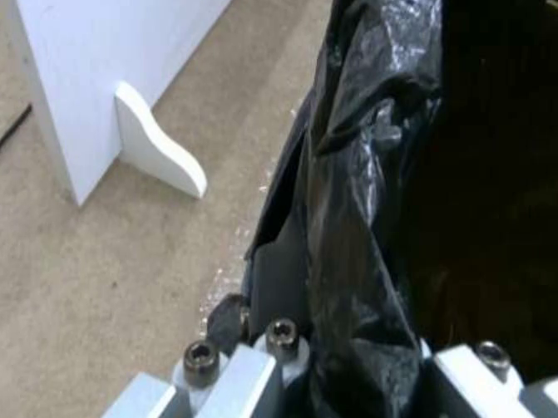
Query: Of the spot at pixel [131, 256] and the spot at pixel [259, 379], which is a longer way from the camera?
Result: spot at pixel [131, 256]
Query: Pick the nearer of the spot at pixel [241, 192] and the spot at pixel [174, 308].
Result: spot at pixel [174, 308]
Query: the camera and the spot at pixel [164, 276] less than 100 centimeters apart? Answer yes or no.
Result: yes
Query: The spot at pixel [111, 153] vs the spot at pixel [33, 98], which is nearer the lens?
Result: spot at pixel [33, 98]
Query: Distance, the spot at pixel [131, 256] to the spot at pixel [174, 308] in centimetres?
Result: 8.8
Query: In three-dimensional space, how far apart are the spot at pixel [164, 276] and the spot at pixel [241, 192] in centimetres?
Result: 16.2
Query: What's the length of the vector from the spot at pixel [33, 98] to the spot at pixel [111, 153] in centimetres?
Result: 15.2
